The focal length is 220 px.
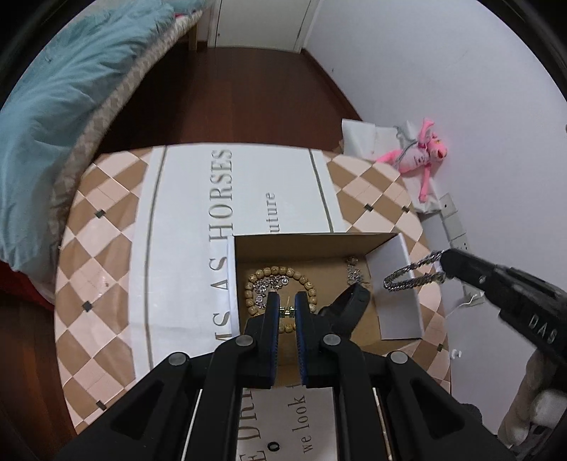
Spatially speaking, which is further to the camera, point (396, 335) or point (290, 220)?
point (290, 220)

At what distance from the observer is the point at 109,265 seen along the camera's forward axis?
19.1 cm

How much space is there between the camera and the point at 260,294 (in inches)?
8.79

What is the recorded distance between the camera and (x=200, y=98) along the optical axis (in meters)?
0.980

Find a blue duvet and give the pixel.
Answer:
(53, 89)

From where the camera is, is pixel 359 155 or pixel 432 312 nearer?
pixel 432 312

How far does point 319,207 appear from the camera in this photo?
291mm

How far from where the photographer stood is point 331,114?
1.190 m

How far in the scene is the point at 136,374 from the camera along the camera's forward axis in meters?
0.156

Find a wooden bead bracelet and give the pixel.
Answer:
(280, 275)

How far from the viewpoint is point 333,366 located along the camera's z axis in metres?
0.069

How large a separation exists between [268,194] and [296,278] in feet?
0.378

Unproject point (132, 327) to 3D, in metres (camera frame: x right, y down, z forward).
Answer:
(-0.161, 0.091, 0.175)

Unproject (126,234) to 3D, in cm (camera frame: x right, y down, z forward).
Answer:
(-19.0, -0.8, 21.1)

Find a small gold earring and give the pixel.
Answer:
(286, 313)

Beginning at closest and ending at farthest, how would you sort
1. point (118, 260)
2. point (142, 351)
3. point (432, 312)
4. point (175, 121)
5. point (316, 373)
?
1. point (316, 373)
2. point (142, 351)
3. point (118, 260)
4. point (432, 312)
5. point (175, 121)

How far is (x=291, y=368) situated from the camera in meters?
0.183

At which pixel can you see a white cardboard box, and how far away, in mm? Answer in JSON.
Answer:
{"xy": [397, 313], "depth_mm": 214}

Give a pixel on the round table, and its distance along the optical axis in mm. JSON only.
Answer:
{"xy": [106, 255], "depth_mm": 194}

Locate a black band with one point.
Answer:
(349, 305)

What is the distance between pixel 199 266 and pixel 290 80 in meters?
1.606

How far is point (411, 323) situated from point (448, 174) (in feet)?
2.485

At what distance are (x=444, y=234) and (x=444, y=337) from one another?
2.001 ft
